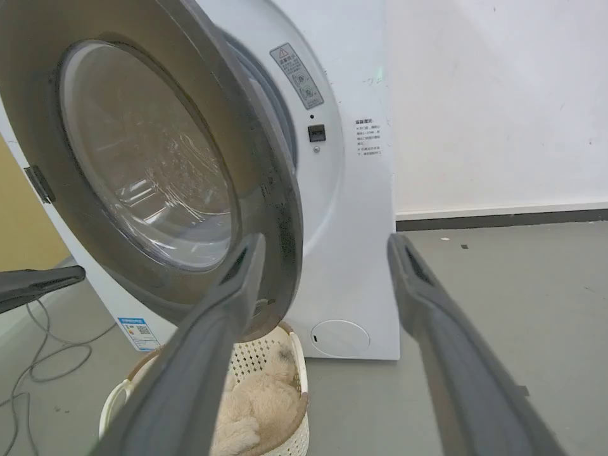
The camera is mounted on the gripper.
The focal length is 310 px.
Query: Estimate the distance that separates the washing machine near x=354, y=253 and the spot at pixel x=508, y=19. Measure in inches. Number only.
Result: 28.1
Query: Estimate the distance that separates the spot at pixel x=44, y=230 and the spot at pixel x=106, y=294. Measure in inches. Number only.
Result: 26.0
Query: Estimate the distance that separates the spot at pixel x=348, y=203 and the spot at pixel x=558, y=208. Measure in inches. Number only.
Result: 33.3
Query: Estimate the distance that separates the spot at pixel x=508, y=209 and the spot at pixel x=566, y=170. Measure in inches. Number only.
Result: 7.4
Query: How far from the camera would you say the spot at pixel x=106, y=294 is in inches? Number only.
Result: 26.5
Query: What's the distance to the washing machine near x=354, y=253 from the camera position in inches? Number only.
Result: 19.5
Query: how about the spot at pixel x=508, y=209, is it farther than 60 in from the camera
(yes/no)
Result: no
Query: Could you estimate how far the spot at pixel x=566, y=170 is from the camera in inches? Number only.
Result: 33.2
